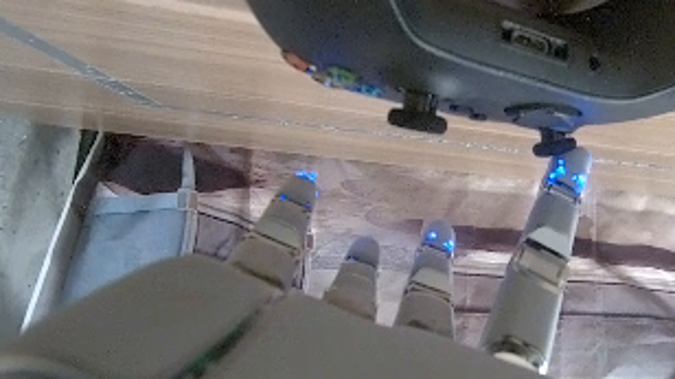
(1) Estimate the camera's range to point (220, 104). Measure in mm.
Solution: 461 mm
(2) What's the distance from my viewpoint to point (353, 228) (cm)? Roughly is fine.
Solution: 74 cm
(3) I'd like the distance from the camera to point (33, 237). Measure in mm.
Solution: 772 mm
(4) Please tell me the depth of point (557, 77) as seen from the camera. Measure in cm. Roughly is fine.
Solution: 12 cm
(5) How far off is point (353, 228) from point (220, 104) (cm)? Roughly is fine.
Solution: 33 cm
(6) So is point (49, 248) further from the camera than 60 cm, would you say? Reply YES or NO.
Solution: YES
